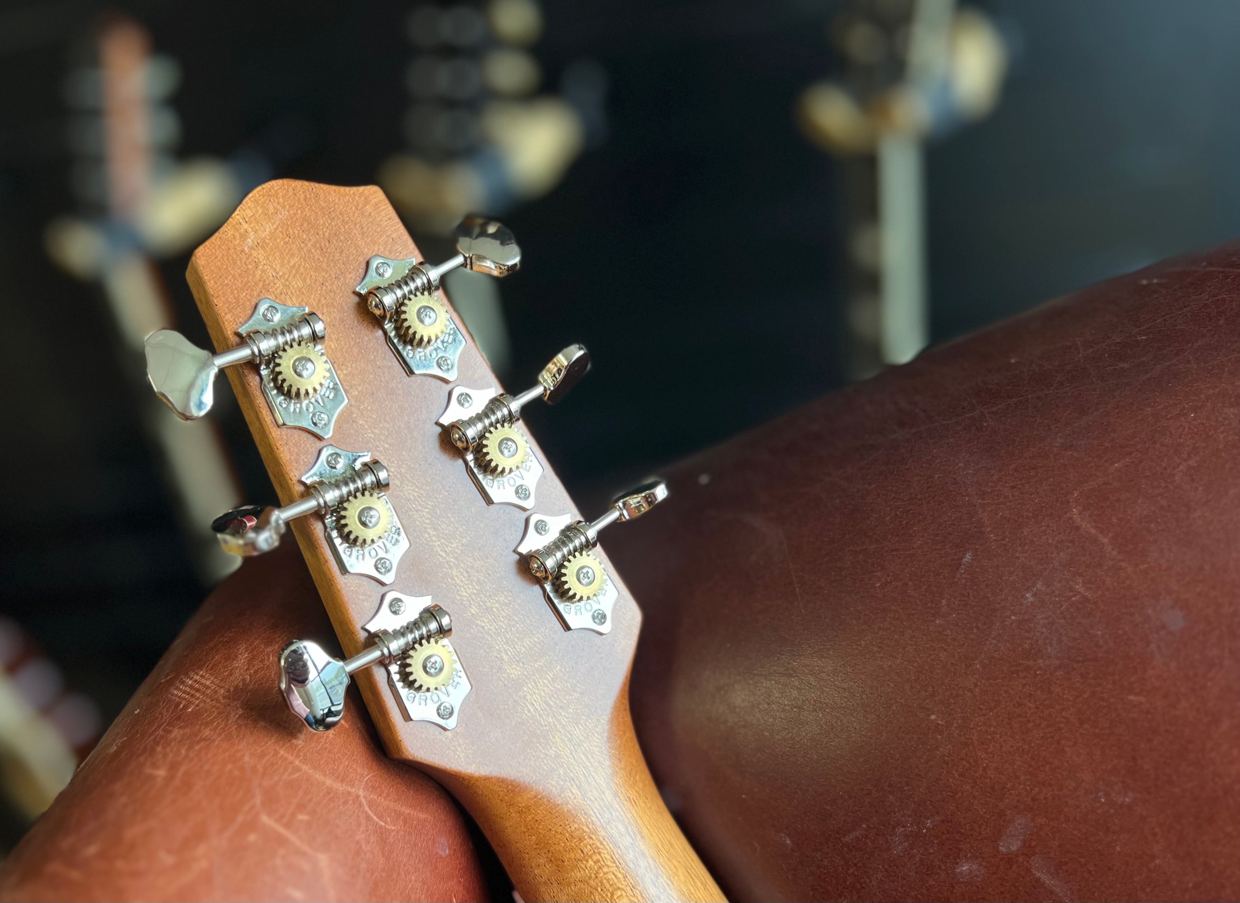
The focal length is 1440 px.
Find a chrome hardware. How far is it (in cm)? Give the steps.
Position in the image: (276, 360)
Edge pixels: (147, 362), (335, 372)
Span in pixels = sqrt((335 - 147)^2 + (372 - 362)^2) = 188 px
Real span ≈ 4.7 cm
Distance = focal length * real span / span in pixels = 1440 * 4.7 / 188 = 36.0 cm
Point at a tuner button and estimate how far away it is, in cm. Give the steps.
Position in the image: (181, 374)
Edge pixels: (158, 331), (204, 413)
Span in pixels = sqrt((204 - 158)^2 + (413 - 331)^2) = 94 px
Real span ≈ 2.3 cm
Distance = focal length * real span / span in pixels = 1440 * 2.3 / 94 = 35.2 cm
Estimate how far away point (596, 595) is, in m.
0.396
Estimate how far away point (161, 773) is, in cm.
32.8
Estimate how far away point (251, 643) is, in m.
0.365
